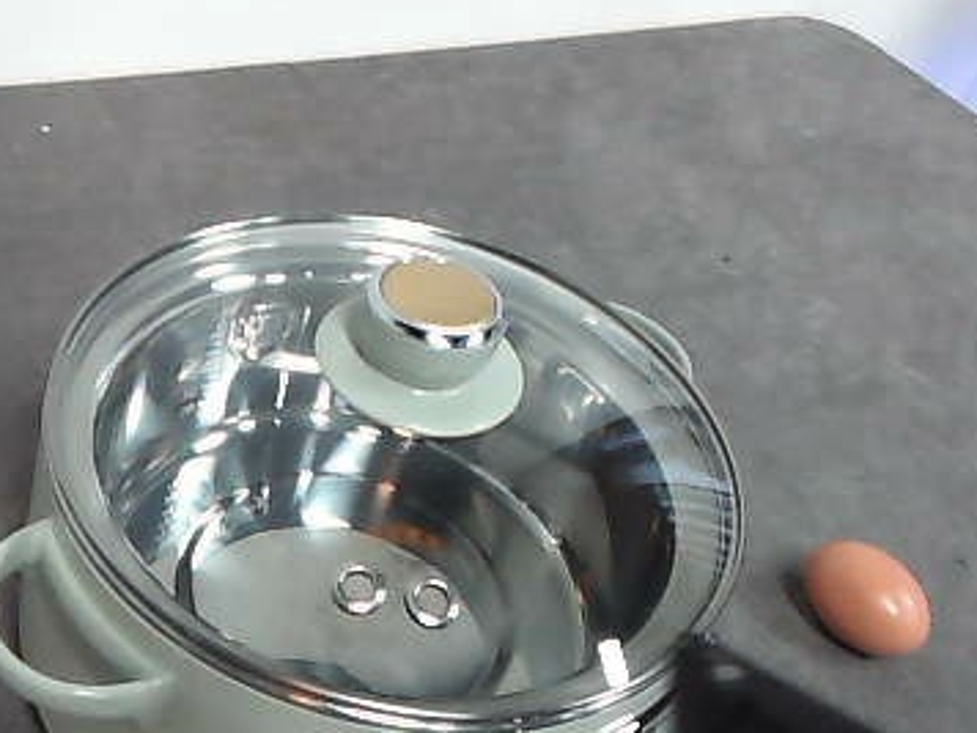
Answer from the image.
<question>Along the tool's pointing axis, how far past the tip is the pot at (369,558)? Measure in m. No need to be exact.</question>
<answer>~0.37 m</answer>
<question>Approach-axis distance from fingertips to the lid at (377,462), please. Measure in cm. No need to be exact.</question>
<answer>~38 cm</answer>
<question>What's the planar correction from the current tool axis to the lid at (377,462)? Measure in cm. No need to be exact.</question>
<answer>3 cm to the right; 13 cm down</answer>
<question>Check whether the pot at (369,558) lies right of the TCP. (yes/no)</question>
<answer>yes</answer>
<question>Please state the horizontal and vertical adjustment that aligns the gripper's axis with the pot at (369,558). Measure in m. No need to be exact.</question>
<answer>0.02 m to the right; 0.17 m down</answer>
